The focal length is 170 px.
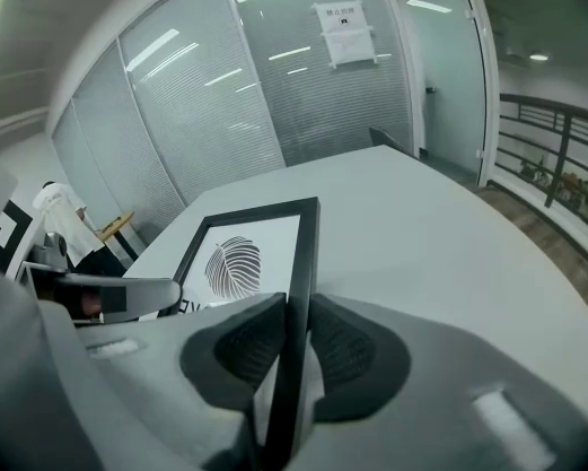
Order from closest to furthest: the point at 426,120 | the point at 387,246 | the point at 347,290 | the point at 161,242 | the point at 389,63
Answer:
the point at 347,290 < the point at 387,246 < the point at 161,242 < the point at 389,63 < the point at 426,120

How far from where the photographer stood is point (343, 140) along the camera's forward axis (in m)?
1.146

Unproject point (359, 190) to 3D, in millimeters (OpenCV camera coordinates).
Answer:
(183, -122, 445)

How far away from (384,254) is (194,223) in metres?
0.627

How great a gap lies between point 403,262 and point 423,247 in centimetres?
4.9

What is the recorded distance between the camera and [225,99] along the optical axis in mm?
960

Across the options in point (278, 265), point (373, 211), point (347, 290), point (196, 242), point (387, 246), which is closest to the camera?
point (278, 265)

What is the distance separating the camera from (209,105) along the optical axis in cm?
98.0

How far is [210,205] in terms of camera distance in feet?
2.273

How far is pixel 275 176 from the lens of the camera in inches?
28.01

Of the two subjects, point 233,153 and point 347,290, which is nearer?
point 347,290

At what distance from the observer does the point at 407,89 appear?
2.793 ft

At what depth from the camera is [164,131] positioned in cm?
108.5

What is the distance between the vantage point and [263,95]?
94.3cm

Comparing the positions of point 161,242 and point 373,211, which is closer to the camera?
point 373,211

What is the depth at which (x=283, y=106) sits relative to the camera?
3.283 ft

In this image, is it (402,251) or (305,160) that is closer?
(402,251)

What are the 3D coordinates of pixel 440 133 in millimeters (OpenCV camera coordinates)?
(1927, -1243, 1559)

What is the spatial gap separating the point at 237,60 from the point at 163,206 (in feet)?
5.210

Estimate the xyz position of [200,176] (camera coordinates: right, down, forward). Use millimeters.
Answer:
(-849, -509, 1363)

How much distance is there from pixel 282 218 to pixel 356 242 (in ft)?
0.691

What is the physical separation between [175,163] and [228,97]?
77.1cm

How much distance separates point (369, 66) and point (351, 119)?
1.364 feet
